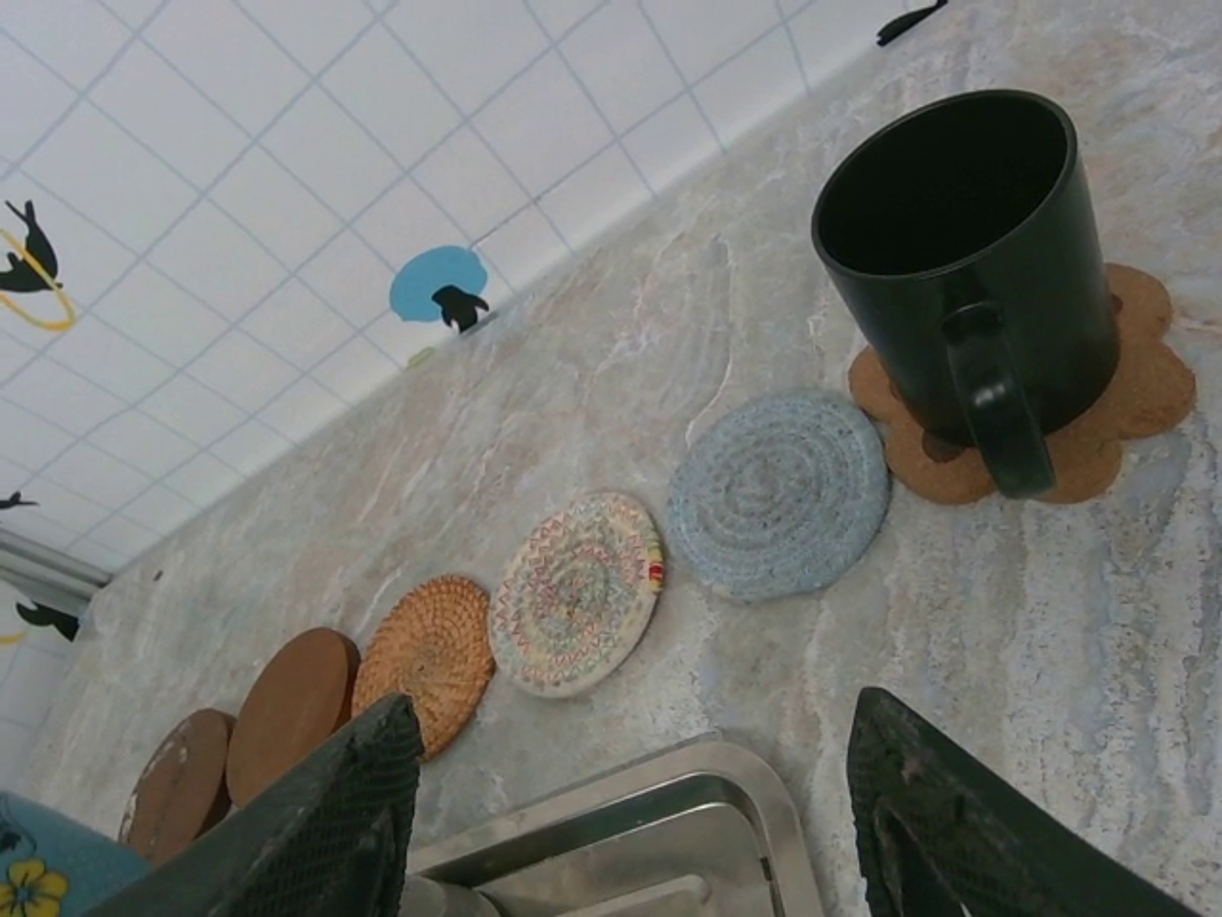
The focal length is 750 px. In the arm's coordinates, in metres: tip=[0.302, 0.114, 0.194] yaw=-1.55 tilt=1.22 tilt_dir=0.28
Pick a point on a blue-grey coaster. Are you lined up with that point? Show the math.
Blue-grey coaster: pixel (778, 495)
Going straight down, the gripper lands at: (1005, 913)
Offset right in the picture ≈ -0.044 m
Offset up in the picture ≈ 0.161 m
Picture right, in the arm's axes = (cos(yaw), sin(yaw)) = (cos(-1.55), sin(-1.55)) = (0.021, -1.000)
Picture up, in the arm's axes = (-sin(yaw), cos(yaw)) = (1.000, 0.021)
Move = offset right · picture right + offset up · picture up = -0.044 · (0.021, -1.000) + 0.161 · (1.000, 0.021) = (0.160, 0.047) m
Goal = tip + move = (0.302, 0.114) + (0.160, 0.047) = (0.462, 0.161) m
Length of the move = √(0.160² + 0.047²) = 0.167 m
Lined up (within 0.02 m)? 0.167 ≥ 0.02, so no
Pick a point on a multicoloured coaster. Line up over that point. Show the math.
Multicoloured coaster: pixel (579, 591)
Going straight down, the gripper lands at: (1005, 913)
Offset right in the picture ≈ -0.152 m
Offset up in the picture ≈ 0.149 m
Picture right, in the arm's axes = (cos(yaw), sin(yaw)) = (cos(-1.55), sin(-1.55)) = (0.021, -1.000)
Picture up, in the arm's axes = (-sin(yaw), cos(yaw)) = (1.000, 0.021)
Move = offset right · picture right + offset up · picture up = -0.152 · (0.021, -1.000) + 0.149 · (1.000, 0.021) = (0.146, 0.155) m
Goal = tip + move = (0.302, 0.114) + (0.146, 0.155) = (0.448, 0.269) m
Length of the move = √(0.146² + 0.155²) = 0.213 m
Lined up already (within 0.02 m)? 0.213 ≥ 0.02, so no
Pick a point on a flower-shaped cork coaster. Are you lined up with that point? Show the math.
Flower-shaped cork coaster: pixel (1148, 396)
Going straight down, the gripper lands at: (1005, 913)
Offset right in the picture ≈ 0.095 m
Offset up in the picture ≈ 0.147 m
Picture right, in the arm's axes = (cos(yaw), sin(yaw)) = (cos(-1.55), sin(-1.55)) = (0.021, -1.000)
Picture up, in the arm's axes = (-sin(yaw), cos(yaw)) = (1.000, 0.021)
Move = offset right · picture right + offset up · picture up = 0.095 · (0.021, -1.000) + 0.147 · (1.000, 0.021) = (0.149, -0.092) m
Goal = tip + move = (0.302, 0.114) + (0.149, -0.092) = (0.451, 0.022) m
Length of the move = √(0.149² + (-0.092)²) = 0.175 m
Lined up (within 0.02 m)? 0.175 ≥ 0.02, so no
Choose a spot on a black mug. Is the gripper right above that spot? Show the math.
Black mug: pixel (951, 228)
Going straight down, the gripper lands at: (1005, 913)
Offset right in the picture ≈ 0.061 m (as if seen from straight overhead; perspective puts the point's pixel left of the landing spot)
Offset up in the picture ≈ 0.208 m
Picture right, in the arm's axes = (cos(yaw), sin(yaw)) = (cos(-1.55), sin(-1.55)) = (0.021, -1.000)
Picture up, in the arm's axes = (-sin(yaw), cos(yaw)) = (1.000, 0.021)
Move = offset right · picture right + offset up · picture up = 0.061 · (0.021, -1.000) + 0.208 · (1.000, 0.021) = (0.209, -0.057) m
Goal = tip + move = (0.302, 0.114) + (0.209, -0.057) = (0.511, 0.057) m
Length of the move = √(0.209² + (-0.057)²) = 0.217 m
Lined up (within 0.02 m)? 0.217 ≥ 0.02, so no
